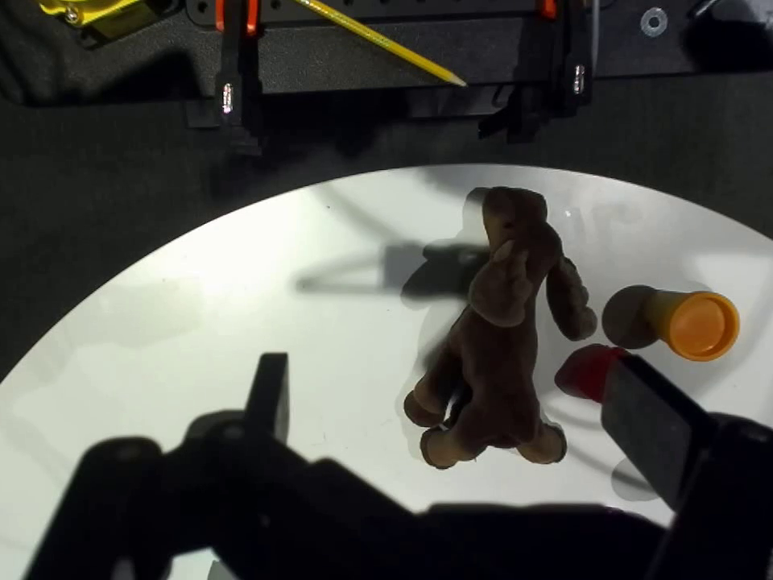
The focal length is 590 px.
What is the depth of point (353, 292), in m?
0.470
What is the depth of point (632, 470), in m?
0.491
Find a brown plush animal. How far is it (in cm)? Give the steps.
Pixel: (486, 355)
Edges: (478, 453), (541, 196)
Size in the image = sqrt((541 - 478)**2 + (453 - 196)**2) = 265 px
Actual size ~ 19.2 cm
Distance from the camera = focal length * actual size / size in the image = 590 * 19.2 / 265 = 42.7 cm
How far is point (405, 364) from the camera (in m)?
0.478
